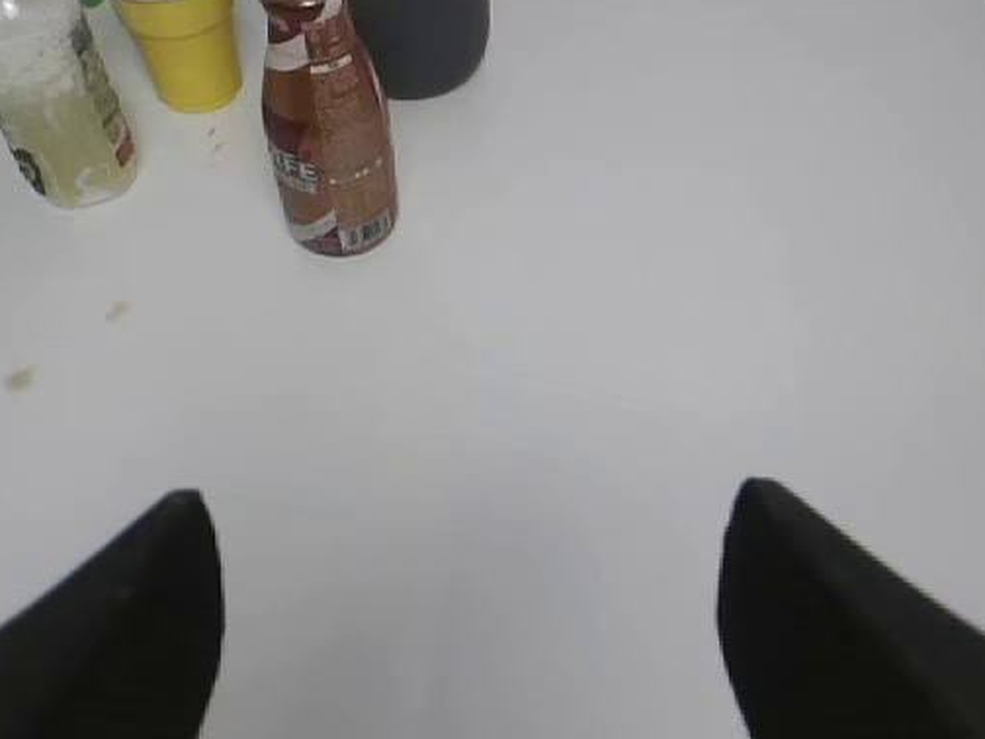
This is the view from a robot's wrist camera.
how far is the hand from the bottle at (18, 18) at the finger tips 0.387 metres
